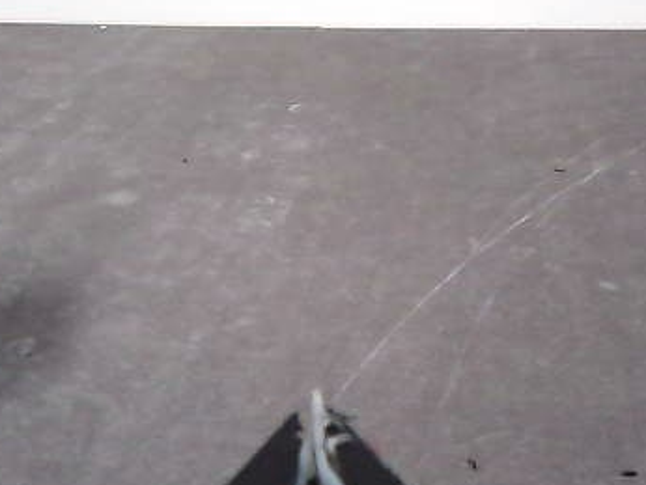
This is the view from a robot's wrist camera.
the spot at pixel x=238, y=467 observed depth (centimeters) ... 29
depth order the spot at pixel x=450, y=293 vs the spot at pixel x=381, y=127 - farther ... spot at pixel x=381, y=127
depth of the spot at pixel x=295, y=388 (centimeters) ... 33
